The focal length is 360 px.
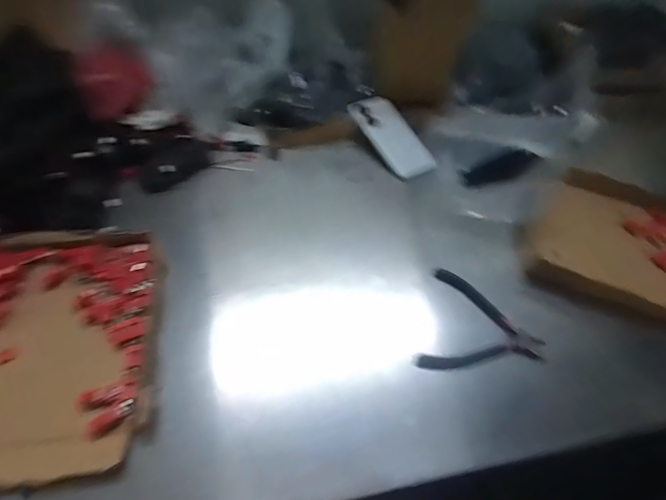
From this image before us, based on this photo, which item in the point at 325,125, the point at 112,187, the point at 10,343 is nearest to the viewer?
the point at 10,343

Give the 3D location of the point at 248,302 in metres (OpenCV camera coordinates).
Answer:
(-0.141, 0.088, 0.606)

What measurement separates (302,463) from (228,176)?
46.6cm

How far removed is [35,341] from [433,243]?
1.714ft

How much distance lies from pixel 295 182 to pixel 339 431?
41.0cm

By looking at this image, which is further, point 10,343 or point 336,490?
point 336,490

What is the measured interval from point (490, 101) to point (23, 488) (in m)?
0.894

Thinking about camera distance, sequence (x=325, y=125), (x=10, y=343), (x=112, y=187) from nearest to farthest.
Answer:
(x=10, y=343), (x=112, y=187), (x=325, y=125)

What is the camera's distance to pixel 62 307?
44.2 centimetres

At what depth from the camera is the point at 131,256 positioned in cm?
44.2

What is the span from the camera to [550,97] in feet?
2.182

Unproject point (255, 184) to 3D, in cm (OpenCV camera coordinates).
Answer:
(-12.7, -10.8, 59.6)

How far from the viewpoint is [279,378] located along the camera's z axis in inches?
23.42

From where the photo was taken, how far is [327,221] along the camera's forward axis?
2.015ft

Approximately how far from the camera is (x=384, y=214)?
0.584 metres

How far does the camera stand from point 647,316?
42.7 cm

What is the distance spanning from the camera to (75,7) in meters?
0.535

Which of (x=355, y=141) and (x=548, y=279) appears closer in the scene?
(x=548, y=279)

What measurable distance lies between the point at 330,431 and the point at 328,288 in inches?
8.98

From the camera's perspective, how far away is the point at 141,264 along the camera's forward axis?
43.5cm

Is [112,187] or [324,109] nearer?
[112,187]

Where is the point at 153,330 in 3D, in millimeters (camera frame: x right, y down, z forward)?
(-201, 89, 403)

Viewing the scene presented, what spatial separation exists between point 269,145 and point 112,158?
0.235 m
